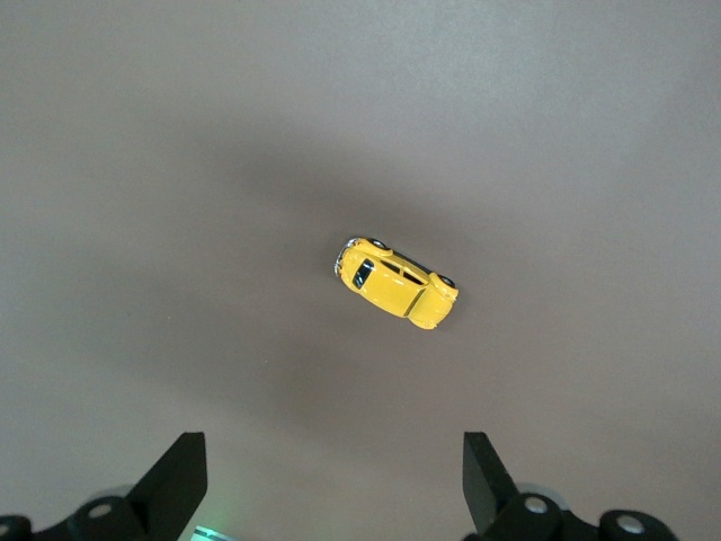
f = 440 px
How big is the gap between the gripper tips and the yellow car? In inches, please. Number only. 8.0
